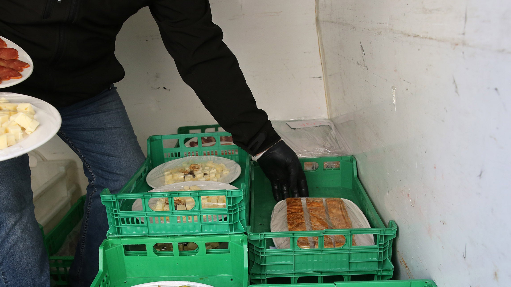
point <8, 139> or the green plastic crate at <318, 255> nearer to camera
point <8, 139>
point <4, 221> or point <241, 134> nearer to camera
point <4, 221>
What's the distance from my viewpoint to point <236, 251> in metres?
1.47 m
